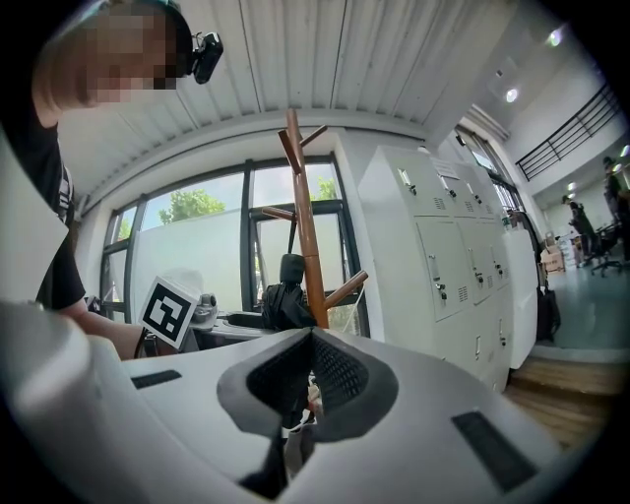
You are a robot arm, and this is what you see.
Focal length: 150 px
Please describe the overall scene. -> This wide-angle view shows a bright indoor space with a gripper in the foreground and a brown stand with angled pegs in front of large windows. A person in dark clothing is on the left near a black-and-white square marker, and a bank of white lockers stands to the right. Further back on the right is an open area with office chairs and a railing above.
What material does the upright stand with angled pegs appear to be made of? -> It appears to be wood.
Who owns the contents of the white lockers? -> The photo does not show who owns the contents of the lockers.
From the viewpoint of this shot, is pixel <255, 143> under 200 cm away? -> yes
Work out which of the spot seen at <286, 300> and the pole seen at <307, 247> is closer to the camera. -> spot seen at <286, 300>
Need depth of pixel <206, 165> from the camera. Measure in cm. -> 126.9
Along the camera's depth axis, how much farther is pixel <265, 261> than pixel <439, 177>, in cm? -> 65.9
